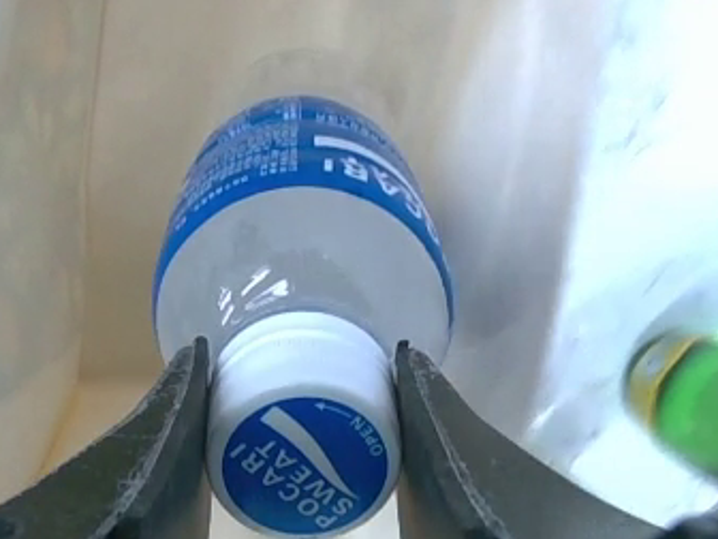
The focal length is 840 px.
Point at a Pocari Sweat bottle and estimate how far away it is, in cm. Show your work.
Position in the image: (302, 262)
Edges: (161, 349), (438, 244)
Span in pixels = sqrt((438 - 161)^2 + (349 - 244)^2) = 296 px
True span ≈ 5.8 cm
Distance from the camera = focal length * true span / span in pixels = 840 * 5.8 / 296 = 16.5 cm
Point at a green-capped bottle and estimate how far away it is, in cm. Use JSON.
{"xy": [714, 401], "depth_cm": 39.3}
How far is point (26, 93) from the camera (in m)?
0.324
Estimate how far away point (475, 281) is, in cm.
20.9
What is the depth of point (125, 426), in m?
0.105
